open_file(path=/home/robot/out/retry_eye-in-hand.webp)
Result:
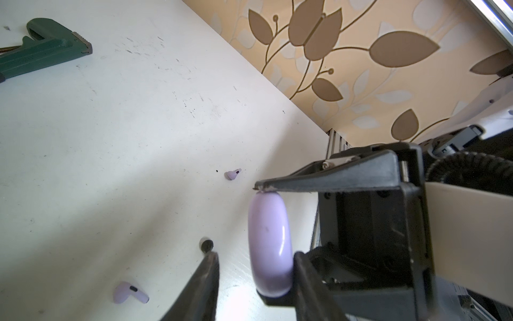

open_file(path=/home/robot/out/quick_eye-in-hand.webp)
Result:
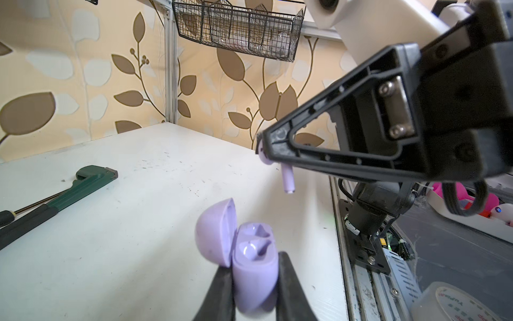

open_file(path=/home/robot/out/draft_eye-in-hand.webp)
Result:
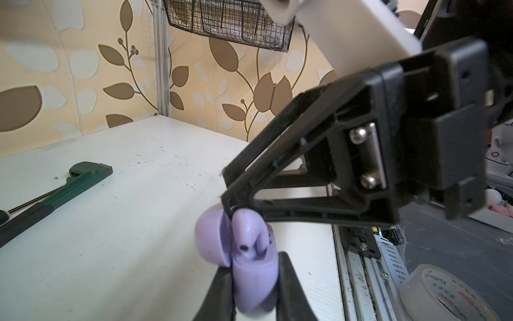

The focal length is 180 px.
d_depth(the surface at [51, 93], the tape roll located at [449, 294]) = 16.8 cm
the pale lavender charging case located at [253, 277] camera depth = 6.9 cm
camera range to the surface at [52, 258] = 23.9 cm
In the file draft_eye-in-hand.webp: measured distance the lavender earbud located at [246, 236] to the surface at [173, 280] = 23.8 cm
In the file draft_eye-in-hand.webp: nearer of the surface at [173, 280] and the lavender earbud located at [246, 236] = the lavender earbud located at [246, 236]
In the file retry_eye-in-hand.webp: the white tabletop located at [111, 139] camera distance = 24.9 cm
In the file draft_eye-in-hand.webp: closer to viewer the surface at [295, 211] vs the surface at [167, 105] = the surface at [295, 211]
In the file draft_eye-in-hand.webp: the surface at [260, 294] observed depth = 7.0 cm
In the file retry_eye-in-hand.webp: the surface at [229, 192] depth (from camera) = 30.3 cm
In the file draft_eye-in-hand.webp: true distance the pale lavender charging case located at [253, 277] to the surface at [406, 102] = 8.7 cm
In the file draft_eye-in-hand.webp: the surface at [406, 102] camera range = 7.1 cm
